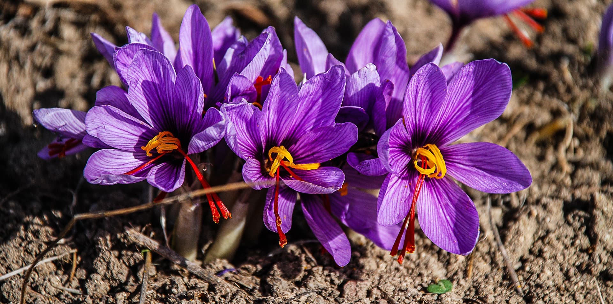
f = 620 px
the dry twig @ (503, 250) depth value: 27.1 cm
nearer the camera, the red stigma thread @ (409, 222) or the spot at pixel (254, 212): the red stigma thread @ (409, 222)
depth excess of the thin dry stick @ (176, 258) over the flower center @ (169, 147): 3.9 cm
